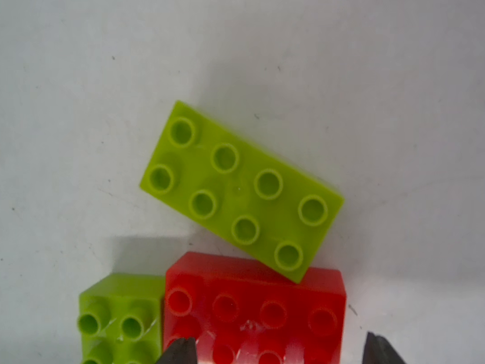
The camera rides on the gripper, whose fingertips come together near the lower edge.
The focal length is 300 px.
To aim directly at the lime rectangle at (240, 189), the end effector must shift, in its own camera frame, up.
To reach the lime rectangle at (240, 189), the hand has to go left.
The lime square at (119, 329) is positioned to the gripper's left.
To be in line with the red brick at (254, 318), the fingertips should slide 9 millimeters to the left.
